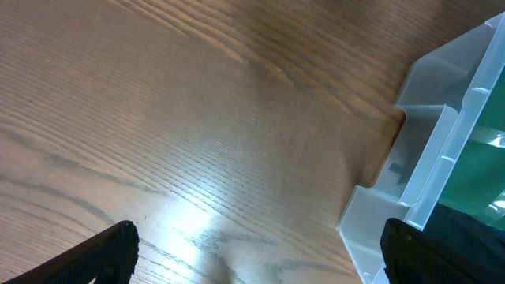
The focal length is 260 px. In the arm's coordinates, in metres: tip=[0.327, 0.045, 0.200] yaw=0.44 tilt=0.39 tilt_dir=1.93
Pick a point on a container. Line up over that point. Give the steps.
Container: pixel (453, 75)
Going straight down, the gripper lands at: (248, 159)
Error right in the image ≈ 0.188 m
Error up in the image ≈ 0.088 m
Image right, in the arm's axes = (cos(yaw), sin(yaw)) = (cos(0.44), sin(0.44)) = (0.905, 0.426)
Image up, in the arm's axes = (-sin(yaw), cos(yaw)) = (-0.426, 0.905)
Move = error right × image right + error up × image up = 0.188 × (0.905, 0.426) + 0.088 × (-0.426, 0.905) = (0.133, 0.160) m
Target = tip + move = (0.327, 0.045) + (0.133, 0.160) = (0.460, 0.205) m
Length of the move = √(0.133² + 0.160²) = 0.208 m
Already lined up (within 0.02 m)? 0.208 ≥ 0.02, so no
